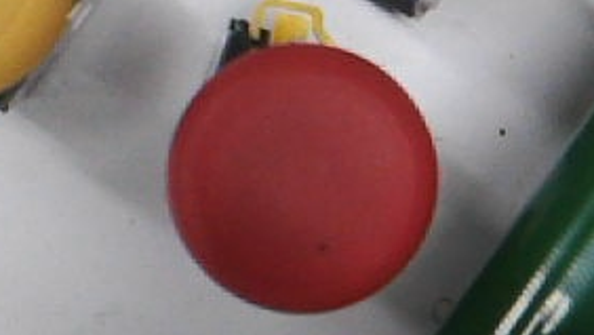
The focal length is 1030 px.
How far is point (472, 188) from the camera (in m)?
0.226
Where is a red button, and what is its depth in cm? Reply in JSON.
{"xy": [302, 161], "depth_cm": 14.3}
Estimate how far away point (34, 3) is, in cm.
13.4
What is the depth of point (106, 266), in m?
0.215
